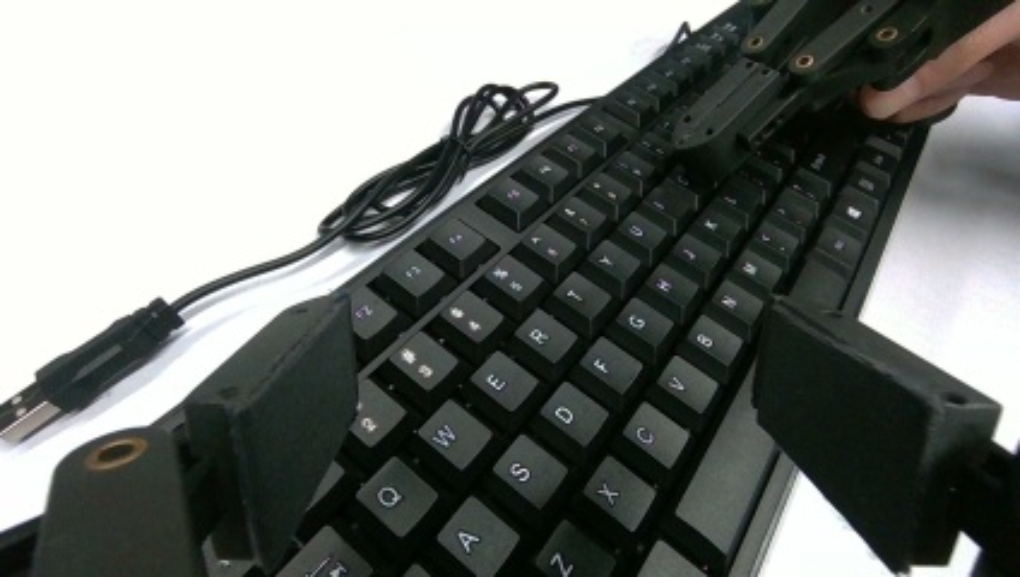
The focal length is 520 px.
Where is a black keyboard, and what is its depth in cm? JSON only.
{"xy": [556, 453], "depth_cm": 13.0}
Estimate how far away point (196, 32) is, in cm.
26.4
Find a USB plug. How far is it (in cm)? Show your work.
Position in the image: (82, 371)
Edges: (75, 351), (100, 392)
Span in the image = sqrt((100 - 75)**2 + (392 - 351)**2) = 48 px
Real span ~ 1.3 cm
Depth = focal length * real span / span in the image = 520 * 1.3 / 48 = 14.1 cm
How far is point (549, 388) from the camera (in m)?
0.141
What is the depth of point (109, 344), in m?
0.140
